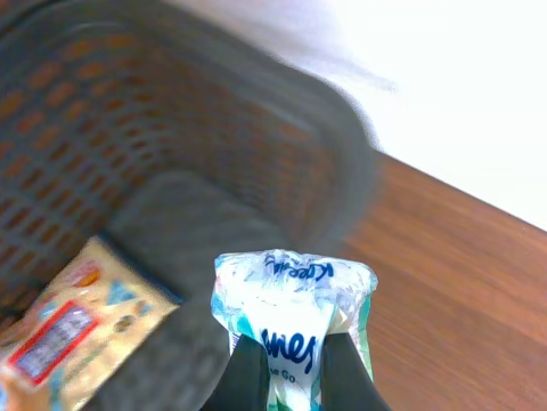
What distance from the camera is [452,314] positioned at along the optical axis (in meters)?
0.461

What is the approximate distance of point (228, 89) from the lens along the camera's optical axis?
292 millimetres

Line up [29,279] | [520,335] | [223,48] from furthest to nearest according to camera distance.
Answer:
1. [520,335]
2. [29,279]
3. [223,48]

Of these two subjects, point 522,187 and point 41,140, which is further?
point 522,187

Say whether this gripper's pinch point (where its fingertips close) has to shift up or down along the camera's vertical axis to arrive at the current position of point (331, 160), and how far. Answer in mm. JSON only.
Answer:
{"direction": "up", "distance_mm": 65}

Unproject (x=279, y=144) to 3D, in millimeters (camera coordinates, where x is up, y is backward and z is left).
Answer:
(51, -311, -6)

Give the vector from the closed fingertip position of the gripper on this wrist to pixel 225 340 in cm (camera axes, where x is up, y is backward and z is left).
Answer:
(-12.2, -33.6, 6.1)

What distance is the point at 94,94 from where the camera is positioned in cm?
36.2

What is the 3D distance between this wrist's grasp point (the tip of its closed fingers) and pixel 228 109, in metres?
0.254

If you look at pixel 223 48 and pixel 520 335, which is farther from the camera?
pixel 520 335

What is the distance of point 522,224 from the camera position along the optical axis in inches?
19.72

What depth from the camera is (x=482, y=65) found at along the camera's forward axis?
1.127 feet

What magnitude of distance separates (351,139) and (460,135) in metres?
0.272

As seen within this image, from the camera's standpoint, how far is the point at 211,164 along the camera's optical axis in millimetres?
445

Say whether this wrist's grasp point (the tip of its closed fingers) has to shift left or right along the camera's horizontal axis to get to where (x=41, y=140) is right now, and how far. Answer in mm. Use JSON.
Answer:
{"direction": "left", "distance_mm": 215}

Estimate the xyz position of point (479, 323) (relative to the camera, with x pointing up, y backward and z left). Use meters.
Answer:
(-0.152, -0.455, -0.265)

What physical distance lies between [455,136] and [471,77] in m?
0.095

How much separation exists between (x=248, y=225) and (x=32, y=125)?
24.9cm

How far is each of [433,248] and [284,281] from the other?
463 millimetres

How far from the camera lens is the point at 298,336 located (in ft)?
0.258

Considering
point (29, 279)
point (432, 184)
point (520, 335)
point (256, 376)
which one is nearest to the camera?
point (256, 376)

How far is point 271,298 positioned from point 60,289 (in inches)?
16.07

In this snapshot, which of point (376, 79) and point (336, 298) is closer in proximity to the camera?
point (336, 298)

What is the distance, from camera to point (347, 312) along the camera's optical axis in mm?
84

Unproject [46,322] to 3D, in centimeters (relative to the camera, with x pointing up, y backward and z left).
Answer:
(-12.4, -40.6, 24.0)

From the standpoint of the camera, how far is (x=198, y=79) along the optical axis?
306 millimetres
